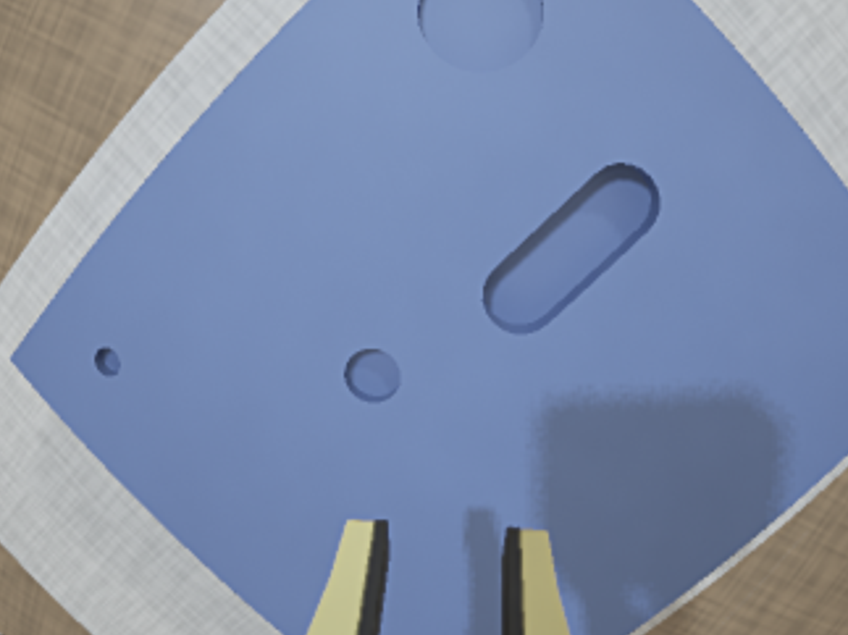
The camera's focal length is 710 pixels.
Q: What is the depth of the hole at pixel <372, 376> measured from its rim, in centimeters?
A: About 0.5 centimetres
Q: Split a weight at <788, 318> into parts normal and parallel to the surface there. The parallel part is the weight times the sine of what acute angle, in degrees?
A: About 0°
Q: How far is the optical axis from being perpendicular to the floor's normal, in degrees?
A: About 76°
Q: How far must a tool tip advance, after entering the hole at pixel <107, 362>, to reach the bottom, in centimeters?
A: About 0.5 centimetres
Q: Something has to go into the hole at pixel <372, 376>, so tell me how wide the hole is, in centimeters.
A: About 1.4 centimetres
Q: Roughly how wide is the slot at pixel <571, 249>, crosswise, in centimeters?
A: About 1.8 centimetres
